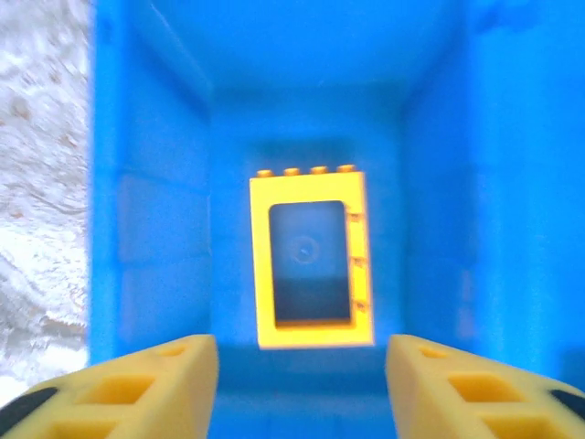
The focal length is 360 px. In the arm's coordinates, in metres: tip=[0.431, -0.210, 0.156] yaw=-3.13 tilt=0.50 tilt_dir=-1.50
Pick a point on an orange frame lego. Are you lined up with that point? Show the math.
Orange frame lego: at (344, 187)
Going straight down, the gripper lands at: (309, 286)
Error right in the image ~ 0.021 m
Error up in the image ~ 0.059 m
Image right, in the arm's axes = (cos(yaw), sin(yaw)) = (cos(-3.13), sin(-3.13)) = (-1.000, -0.012)
Image up, in the arm's axes = (-sin(yaw), cos(yaw)) = (0.012, -1.000)
Move = error right * image right + error up * image up = 0.021 * (-1.000, -0.012) + 0.059 * (0.012, -1.000) = (-0.020, -0.059) m
Goal = tip + move = (0.431, -0.210) + (-0.020, -0.059) = (0.411, -0.269) m
Length of the move = sqrt((-0.020)**2 + (-0.059)**2) = 0.062 m
Lined up (within 0.02 m)? 0.062 >= 0.02, so no
